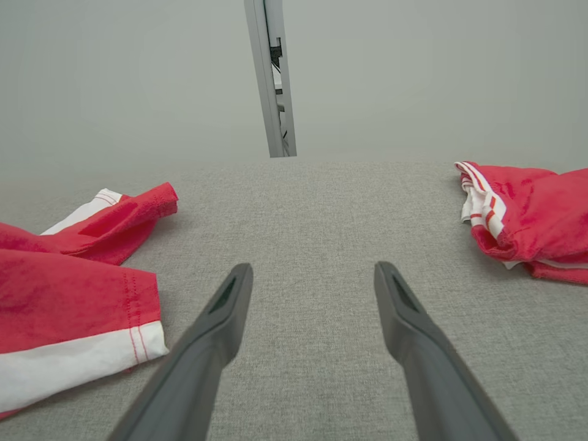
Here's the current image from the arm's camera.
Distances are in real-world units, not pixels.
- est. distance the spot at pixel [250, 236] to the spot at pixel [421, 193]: 18 centimeters
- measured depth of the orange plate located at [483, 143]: not in frame
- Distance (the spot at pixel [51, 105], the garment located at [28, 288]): 76 centimeters
